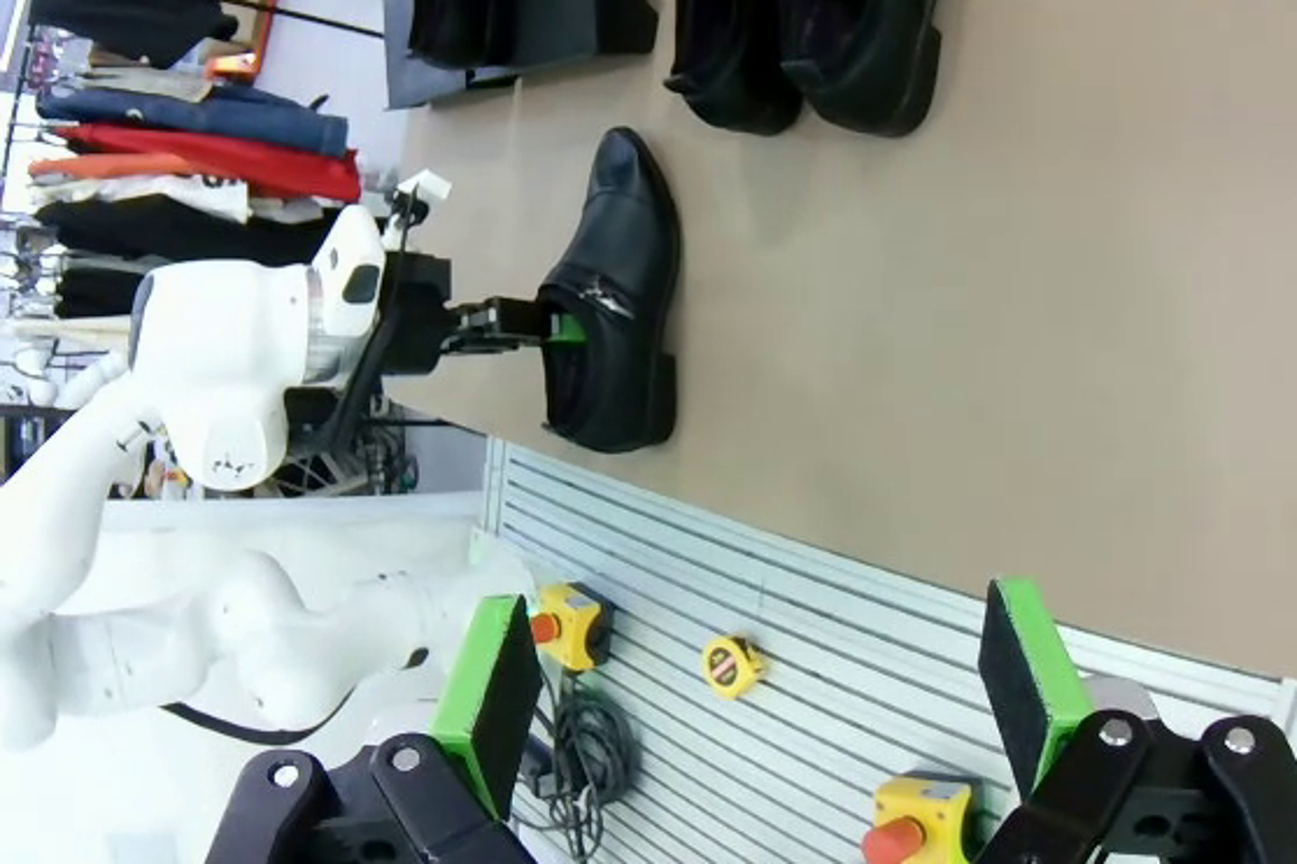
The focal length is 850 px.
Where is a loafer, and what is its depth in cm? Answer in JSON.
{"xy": [608, 383], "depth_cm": 63.8}
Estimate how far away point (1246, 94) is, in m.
0.391
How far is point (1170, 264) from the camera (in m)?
0.425
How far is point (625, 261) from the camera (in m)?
0.648
